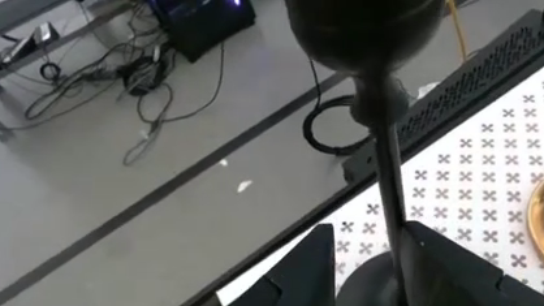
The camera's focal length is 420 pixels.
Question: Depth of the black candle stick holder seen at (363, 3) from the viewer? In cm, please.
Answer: The black candle stick holder seen at (363, 3) sits about 6.1 centimetres away.

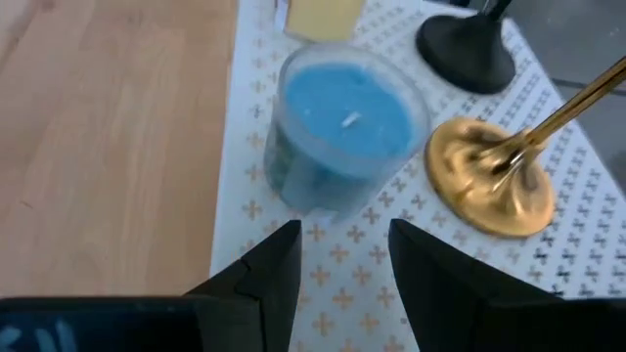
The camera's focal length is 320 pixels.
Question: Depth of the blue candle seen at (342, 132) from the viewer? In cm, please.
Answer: The blue candle seen at (342, 132) sits about 9.8 centimetres away.

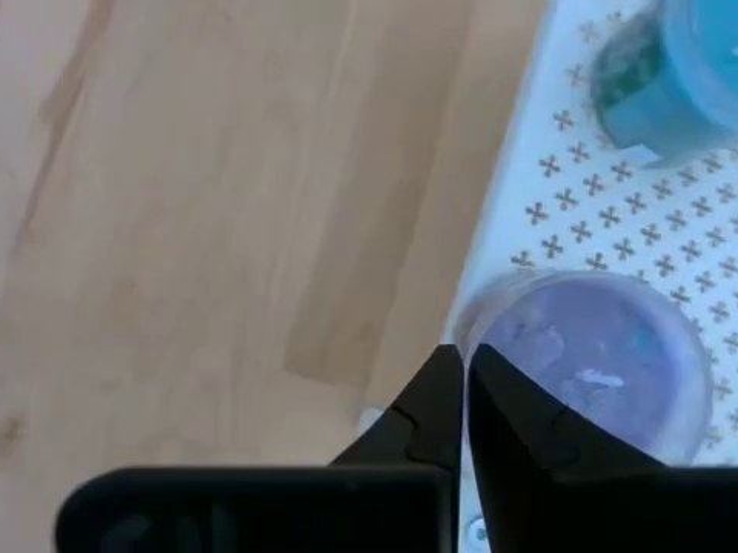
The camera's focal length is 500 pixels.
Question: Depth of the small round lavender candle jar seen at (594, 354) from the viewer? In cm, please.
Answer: The small round lavender candle jar seen at (594, 354) sits about 13.7 centimetres away.

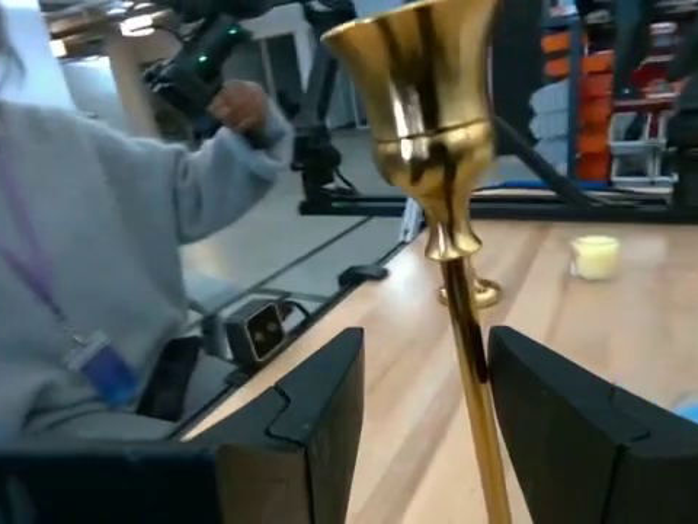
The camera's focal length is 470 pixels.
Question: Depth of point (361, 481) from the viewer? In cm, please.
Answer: Point (361, 481) sits about 29.6 centimetres away.

